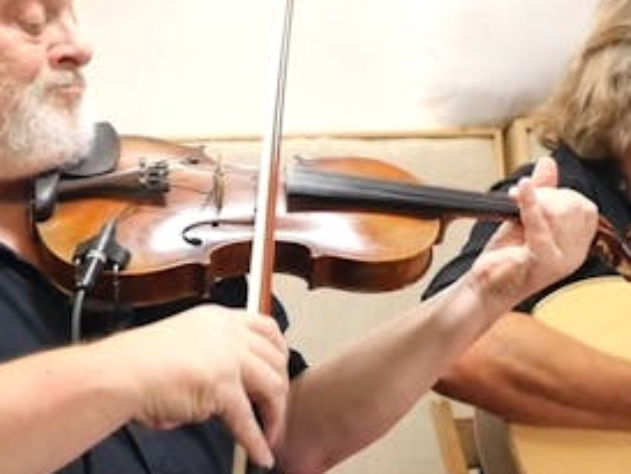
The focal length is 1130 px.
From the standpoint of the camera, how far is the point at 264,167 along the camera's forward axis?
0.97 metres

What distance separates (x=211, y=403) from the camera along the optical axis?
29.1 inches

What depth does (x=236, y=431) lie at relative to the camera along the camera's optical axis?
28.9 inches

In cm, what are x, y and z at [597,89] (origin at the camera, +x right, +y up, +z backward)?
(45, 24, -181)

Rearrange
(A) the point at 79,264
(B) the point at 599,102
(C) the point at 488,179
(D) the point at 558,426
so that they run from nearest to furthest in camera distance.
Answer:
(A) the point at 79,264 < (D) the point at 558,426 < (B) the point at 599,102 < (C) the point at 488,179

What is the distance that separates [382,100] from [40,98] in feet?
4.03

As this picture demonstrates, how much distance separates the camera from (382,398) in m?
1.14

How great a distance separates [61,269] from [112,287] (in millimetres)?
47

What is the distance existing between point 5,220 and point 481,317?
47 centimetres

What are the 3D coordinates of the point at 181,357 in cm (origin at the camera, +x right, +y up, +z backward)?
(-9, -8, -73)

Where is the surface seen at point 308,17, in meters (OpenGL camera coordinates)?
(-0.01, 0.43, -2.25)

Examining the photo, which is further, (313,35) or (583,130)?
(313,35)

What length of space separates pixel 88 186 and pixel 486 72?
121 centimetres

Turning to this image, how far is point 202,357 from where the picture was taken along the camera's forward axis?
74 centimetres

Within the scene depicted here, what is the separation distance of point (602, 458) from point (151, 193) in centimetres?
70

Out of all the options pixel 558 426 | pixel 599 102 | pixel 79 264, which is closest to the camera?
pixel 79 264

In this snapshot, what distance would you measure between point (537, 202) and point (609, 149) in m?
0.71

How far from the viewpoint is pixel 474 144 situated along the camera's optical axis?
2.15 m

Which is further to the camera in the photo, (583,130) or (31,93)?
(583,130)

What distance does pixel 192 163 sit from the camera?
1.22m

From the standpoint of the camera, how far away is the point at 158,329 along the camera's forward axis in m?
0.75

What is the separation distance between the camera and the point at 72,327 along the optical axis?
965 millimetres

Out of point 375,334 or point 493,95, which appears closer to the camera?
point 375,334
